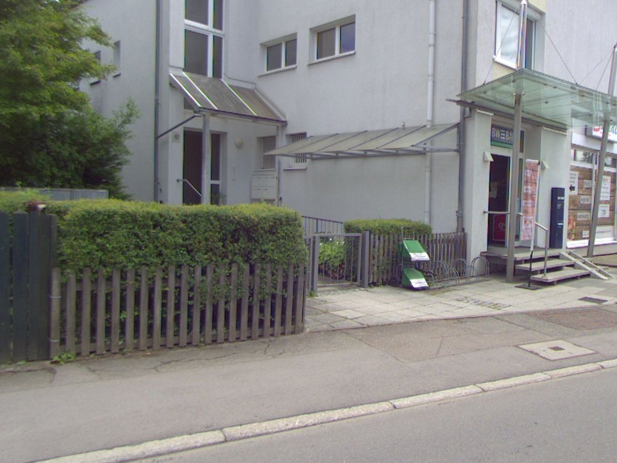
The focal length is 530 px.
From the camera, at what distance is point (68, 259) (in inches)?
209

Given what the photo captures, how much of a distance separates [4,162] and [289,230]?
9287 millimetres

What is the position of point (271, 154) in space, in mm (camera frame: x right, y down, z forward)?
(-1081, -2203, 16074)

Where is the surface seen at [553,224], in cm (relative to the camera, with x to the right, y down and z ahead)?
(641, -16, 1338)

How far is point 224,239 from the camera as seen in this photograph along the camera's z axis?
5.90 meters

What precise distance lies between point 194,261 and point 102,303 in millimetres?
928

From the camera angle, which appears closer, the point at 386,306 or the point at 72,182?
the point at 386,306

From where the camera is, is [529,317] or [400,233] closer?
[529,317]

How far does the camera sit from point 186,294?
18.7 feet

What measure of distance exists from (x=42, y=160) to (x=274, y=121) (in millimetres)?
5952

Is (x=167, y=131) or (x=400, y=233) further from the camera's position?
(x=167, y=131)

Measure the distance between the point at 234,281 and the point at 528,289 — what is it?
5875 mm

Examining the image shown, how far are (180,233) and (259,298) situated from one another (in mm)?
1107

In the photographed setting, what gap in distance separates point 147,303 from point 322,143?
274 inches

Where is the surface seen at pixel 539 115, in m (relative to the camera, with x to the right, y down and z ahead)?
(5.75, -2.77, 12.75)

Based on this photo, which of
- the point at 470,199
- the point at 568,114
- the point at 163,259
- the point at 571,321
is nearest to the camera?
the point at 163,259

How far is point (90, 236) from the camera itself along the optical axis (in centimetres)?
541

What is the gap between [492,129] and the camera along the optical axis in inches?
466

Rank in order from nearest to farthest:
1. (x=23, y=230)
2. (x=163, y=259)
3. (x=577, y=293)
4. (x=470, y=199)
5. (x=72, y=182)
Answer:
(x=23, y=230) → (x=163, y=259) → (x=577, y=293) → (x=470, y=199) → (x=72, y=182)

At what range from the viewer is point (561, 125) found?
13.5m

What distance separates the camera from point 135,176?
1611 centimetres

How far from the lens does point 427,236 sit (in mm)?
10158

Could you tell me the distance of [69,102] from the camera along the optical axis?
37.3ft
